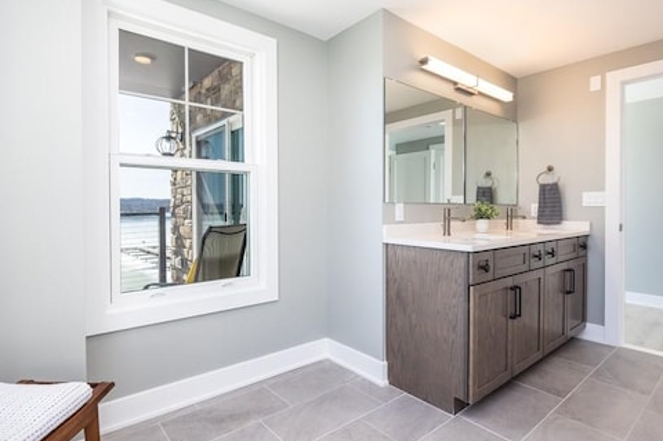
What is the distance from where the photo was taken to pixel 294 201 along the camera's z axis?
2489mm

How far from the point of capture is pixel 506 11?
7.48 ft

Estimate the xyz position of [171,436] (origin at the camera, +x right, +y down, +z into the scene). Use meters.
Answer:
(-0.77, 1.04, 1.76)

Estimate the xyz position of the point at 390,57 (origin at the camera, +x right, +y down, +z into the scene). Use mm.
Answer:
(365, -1024, 2284)

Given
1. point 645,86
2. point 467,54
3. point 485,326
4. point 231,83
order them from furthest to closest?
1. point 645,86
2. point 467,54
3. point 231,83
4. point 485,326

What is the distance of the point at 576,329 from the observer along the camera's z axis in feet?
9.58

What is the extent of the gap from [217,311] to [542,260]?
2103 mm

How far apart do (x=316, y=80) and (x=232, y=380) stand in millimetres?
2061

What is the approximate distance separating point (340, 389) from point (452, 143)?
192cm

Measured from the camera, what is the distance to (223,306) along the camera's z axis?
2.18m

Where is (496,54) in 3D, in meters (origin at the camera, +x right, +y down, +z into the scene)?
(1.31, -1.32, 2.91)

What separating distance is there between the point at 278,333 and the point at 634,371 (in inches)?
93.1

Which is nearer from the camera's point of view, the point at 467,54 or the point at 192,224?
the point at 192,224

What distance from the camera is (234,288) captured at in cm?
229

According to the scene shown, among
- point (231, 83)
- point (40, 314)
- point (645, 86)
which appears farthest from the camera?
point (645, 86)

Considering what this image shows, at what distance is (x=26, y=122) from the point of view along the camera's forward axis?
1365mm

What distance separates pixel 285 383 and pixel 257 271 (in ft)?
2.36

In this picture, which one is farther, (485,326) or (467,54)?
(467,54)

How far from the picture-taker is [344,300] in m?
2.57

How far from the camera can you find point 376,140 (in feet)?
7.51

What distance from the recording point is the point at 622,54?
9.33ft

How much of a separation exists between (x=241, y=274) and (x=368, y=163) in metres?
1.09

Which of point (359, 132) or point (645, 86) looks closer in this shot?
point (359, 132)
